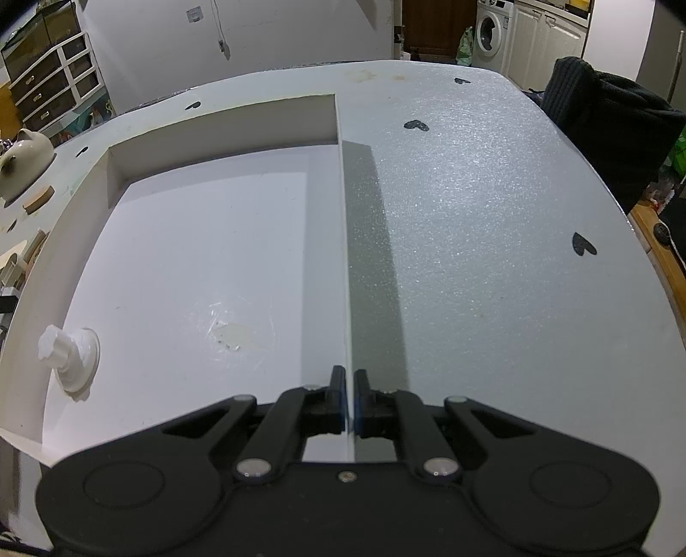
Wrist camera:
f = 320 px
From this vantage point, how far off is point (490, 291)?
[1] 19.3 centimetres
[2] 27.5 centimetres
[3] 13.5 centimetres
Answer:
1
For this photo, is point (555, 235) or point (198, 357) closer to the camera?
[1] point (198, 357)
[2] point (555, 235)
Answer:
1
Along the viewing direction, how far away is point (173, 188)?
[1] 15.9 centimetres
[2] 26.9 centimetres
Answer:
2
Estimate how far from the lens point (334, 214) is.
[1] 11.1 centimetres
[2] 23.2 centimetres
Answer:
2
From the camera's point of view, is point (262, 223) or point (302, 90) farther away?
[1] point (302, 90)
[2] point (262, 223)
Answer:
1
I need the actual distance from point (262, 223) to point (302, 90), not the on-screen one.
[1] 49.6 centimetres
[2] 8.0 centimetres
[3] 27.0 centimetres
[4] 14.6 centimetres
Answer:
3
